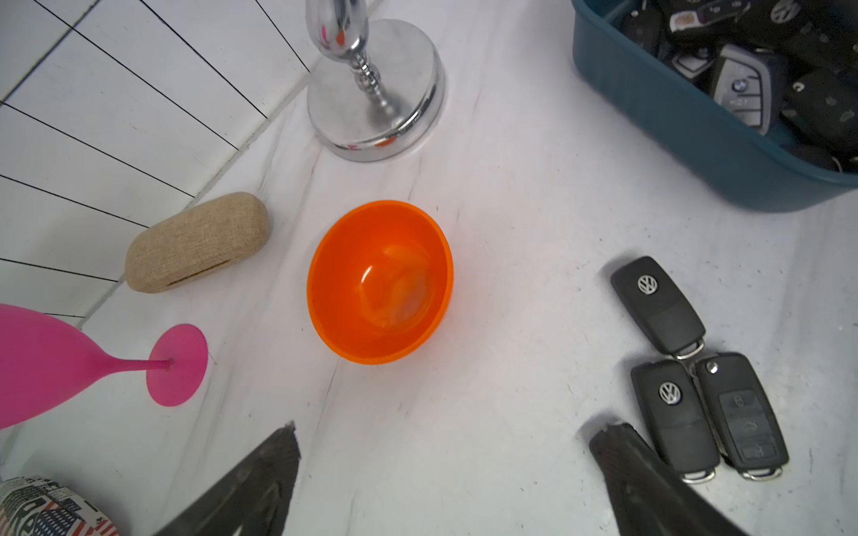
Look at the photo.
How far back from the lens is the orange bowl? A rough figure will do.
255 millimetres
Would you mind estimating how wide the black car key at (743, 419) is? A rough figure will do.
35 millimetres
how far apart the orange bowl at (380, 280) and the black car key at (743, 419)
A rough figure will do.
257 millimetres
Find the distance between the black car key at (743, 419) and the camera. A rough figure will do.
181 millimetres
